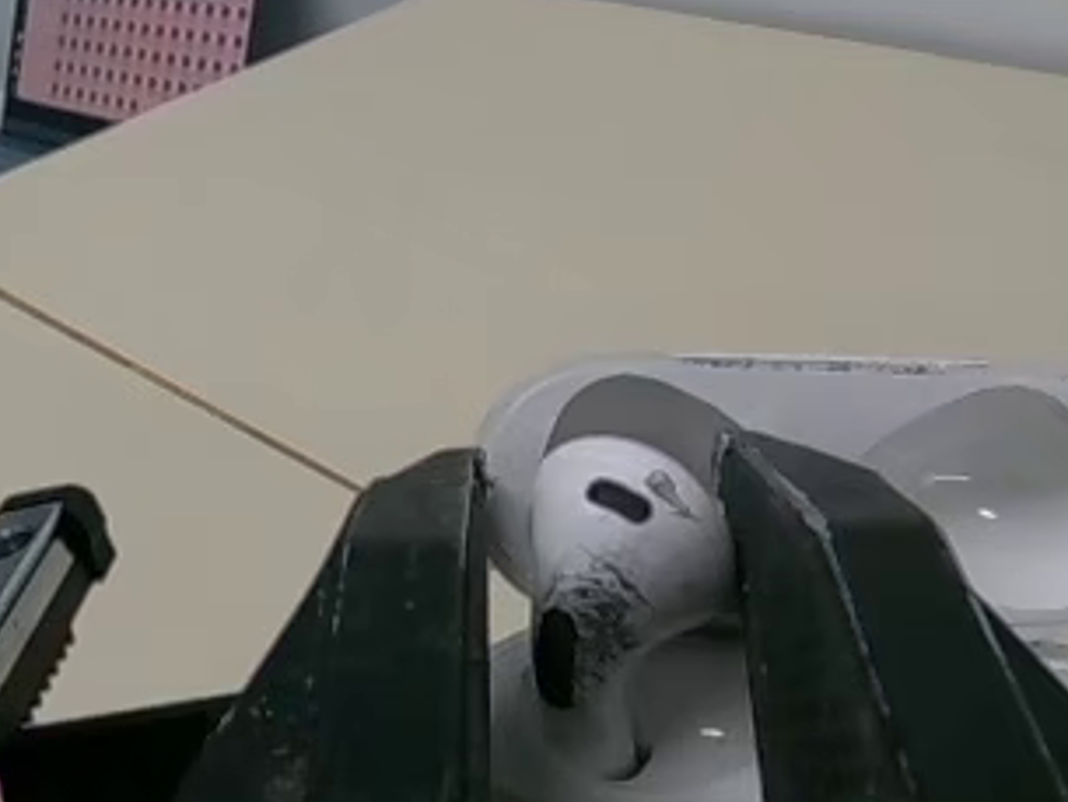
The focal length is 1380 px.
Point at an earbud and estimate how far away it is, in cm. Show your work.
Location: (632, 537)
Edges: (630, 443), (630, 775)
Apparent size = 775 - 443 = 332 px
True size ≈ 2.3 cm
Distance = focal length · true size / apparent size = 1380 · 2.3 / 332 = 9.6 cm
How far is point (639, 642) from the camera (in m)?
0.089
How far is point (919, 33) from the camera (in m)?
0.700
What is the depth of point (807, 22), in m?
0.740
